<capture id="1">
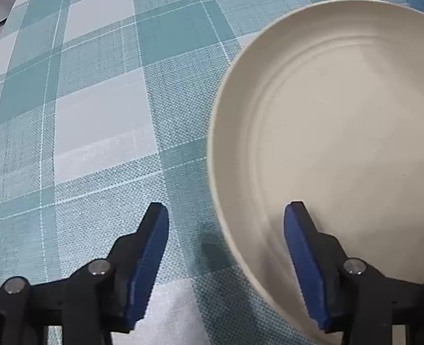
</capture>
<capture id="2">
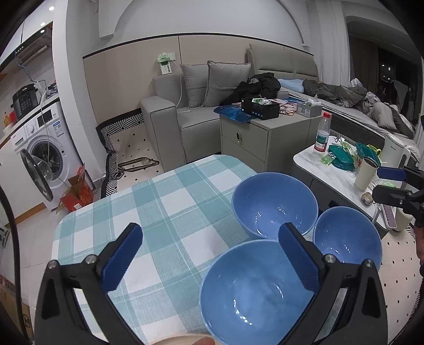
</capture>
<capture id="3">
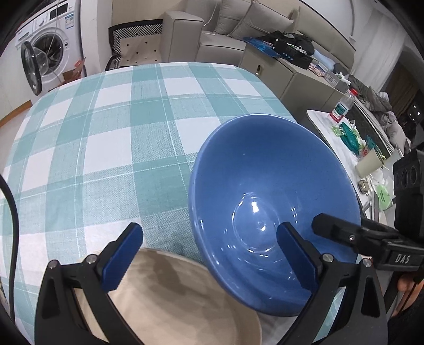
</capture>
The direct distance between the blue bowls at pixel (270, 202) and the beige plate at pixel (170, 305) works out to 0.158 m.
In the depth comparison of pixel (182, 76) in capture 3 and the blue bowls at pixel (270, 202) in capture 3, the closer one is the blue bowls at pixel (270, 202) in capture 3.
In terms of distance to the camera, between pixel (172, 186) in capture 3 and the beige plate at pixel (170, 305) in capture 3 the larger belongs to pixel (172, 186) in capture 3.
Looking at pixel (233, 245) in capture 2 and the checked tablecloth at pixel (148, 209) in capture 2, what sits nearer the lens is pixel (233, 245) in capture 2.
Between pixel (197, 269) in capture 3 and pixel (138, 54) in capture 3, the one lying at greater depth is pixel (138, 54) in capture 3.
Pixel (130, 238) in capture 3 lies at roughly 0.087 m from the camera.
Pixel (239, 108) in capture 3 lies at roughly 0.307 m from the camera.
